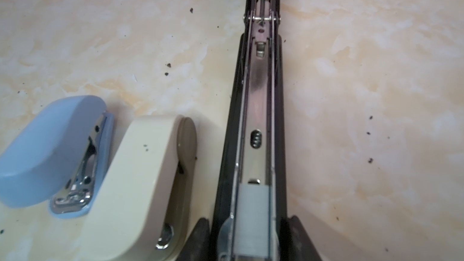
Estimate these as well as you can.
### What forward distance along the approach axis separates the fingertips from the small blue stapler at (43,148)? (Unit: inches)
0.5 inches

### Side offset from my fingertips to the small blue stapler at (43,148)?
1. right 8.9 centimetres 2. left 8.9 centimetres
2

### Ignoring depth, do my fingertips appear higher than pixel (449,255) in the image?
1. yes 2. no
1

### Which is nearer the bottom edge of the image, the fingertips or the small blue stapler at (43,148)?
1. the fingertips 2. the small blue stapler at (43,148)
1

